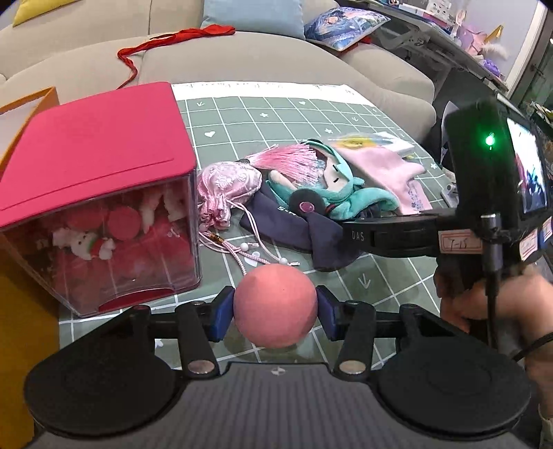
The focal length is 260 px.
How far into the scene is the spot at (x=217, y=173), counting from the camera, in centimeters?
22.2
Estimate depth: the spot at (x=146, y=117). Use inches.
4.8
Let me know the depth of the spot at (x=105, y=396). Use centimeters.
4.0
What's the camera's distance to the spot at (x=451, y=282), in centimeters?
13.3
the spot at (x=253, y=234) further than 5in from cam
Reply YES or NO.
YES
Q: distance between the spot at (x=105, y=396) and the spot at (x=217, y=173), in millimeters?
203
